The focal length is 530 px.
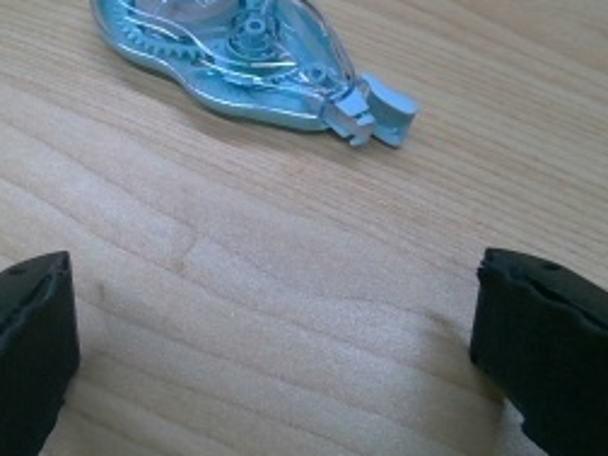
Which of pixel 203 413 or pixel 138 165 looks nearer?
pixel 203 413

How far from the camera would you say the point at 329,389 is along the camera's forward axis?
0.331 ft

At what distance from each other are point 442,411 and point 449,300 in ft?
0.076

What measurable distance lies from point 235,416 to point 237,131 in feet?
0.224

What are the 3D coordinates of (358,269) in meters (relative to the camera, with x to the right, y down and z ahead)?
(0.011, 0.009, 0.115)

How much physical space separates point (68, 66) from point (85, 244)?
0.186ft

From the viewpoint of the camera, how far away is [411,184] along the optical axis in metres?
0.128

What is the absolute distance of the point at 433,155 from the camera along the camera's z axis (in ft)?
0.438

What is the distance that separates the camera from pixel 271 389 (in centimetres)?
9.9

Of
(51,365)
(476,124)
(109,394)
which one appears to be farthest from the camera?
(476,124)

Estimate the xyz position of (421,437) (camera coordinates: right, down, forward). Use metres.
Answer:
(0.021, 0.039, 0.099)

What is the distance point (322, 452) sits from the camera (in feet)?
0.312

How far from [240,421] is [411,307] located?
0.042 m

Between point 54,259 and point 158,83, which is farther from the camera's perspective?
point 158,83

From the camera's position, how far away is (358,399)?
101mm

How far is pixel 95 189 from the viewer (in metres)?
0.117

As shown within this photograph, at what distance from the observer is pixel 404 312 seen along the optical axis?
111 mm

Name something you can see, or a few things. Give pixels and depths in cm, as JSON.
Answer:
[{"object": "teal correction tape dispenser", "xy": [247, 37], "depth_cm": 13.1}]
